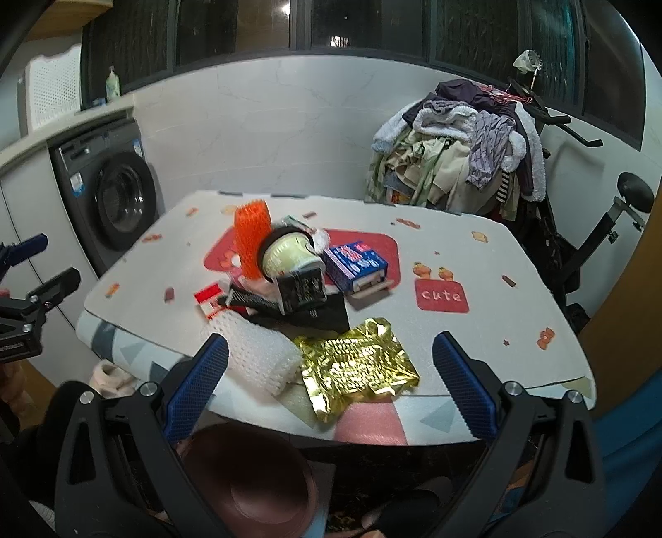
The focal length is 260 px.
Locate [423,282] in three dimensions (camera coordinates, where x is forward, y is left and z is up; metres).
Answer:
(0.425, -0.162, -0.030)

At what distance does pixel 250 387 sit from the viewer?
27.8cm

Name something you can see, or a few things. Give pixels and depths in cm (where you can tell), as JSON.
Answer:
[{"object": "black wrapper", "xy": [302, 290], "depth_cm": 32.2}, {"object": "white foam net sleeve", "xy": [258, 356]}, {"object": "tipped instant-noodle cup", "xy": [287, 257], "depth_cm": 33.9}, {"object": "brown round bin", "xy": [248, 484]}, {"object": "counter", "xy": [517, 265], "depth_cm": 46.4}, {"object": "orange foam net sleeve", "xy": [250, 244]}]

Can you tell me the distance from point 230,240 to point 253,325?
290 mm

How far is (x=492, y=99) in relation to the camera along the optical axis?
0.685 m

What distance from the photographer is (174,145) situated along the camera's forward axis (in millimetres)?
1059

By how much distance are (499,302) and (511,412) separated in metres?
0.410

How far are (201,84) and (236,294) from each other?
1195mm

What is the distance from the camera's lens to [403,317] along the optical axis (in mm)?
364

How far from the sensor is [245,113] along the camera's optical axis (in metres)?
1.033

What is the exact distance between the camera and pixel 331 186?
4.366ft

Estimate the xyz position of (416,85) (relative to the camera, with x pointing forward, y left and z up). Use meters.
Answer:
(1.001, -0.431, 0.909)

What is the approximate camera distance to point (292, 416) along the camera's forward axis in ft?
0.836

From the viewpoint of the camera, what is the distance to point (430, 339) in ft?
1.083

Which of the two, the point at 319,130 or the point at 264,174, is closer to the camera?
the point at 319,130

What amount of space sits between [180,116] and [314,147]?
738mm

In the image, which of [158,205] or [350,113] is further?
[158,205]
